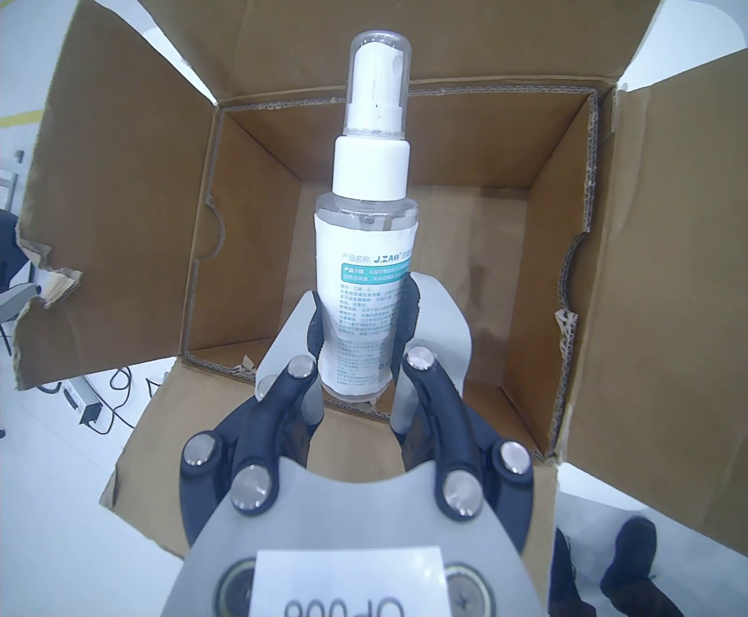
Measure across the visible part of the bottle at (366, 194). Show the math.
Real span ≈ 14.6 cm
Endpoints: (366, 32), (366, 400)
Span in the image = 400 - 32 = 368 px
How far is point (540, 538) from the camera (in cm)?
14.1
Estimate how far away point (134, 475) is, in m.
0.197
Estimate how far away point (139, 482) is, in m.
0.193
